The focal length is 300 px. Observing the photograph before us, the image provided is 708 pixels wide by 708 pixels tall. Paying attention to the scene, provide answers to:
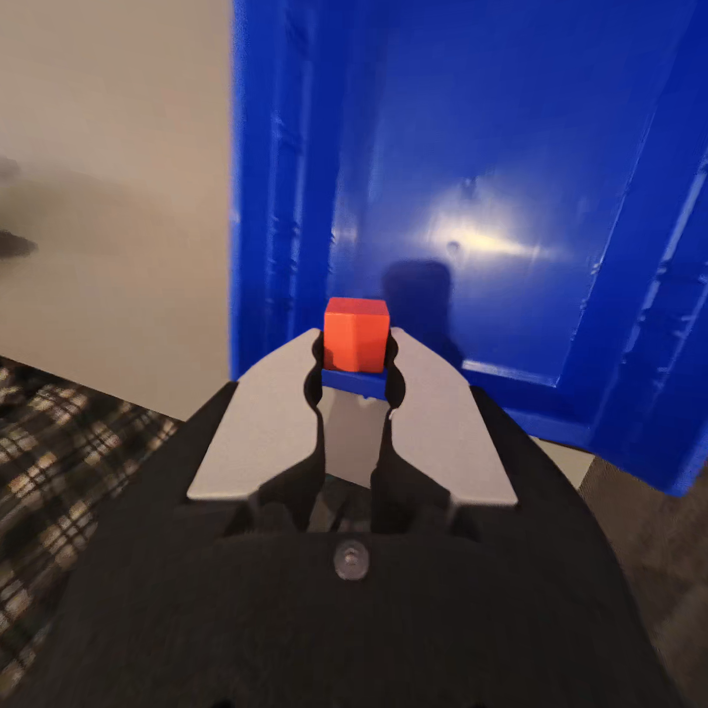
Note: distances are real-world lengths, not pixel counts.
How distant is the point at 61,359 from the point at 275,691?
48.2cm

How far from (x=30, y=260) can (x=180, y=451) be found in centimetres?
44.0

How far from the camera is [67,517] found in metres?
0.354

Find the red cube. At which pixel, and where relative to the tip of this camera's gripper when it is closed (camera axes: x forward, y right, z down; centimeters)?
(354,341), offset (-2.4, 0.0, 0.4)

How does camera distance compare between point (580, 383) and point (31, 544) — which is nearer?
point (580, 383)

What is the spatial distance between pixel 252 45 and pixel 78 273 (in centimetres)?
32.0

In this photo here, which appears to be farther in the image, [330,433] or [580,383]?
[330,433]

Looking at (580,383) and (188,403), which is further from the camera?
(188,403)

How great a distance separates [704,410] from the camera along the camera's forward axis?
0.114 m

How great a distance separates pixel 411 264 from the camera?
0.730ft

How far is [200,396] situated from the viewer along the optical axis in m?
0.318

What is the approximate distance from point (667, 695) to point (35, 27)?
0.516 meters

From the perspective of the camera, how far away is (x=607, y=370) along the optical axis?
0.548 ft

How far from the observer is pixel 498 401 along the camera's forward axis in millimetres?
188

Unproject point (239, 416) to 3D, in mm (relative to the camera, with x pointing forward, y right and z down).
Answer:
(81, -31, 17)

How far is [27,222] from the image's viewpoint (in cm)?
32.3

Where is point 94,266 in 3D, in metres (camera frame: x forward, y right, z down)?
(0.313, -0.273, -0.092)

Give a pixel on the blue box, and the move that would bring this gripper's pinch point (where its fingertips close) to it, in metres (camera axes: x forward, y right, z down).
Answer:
(498,191), offset (0.052, 0.095, -0.097)

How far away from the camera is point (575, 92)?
17.3cm
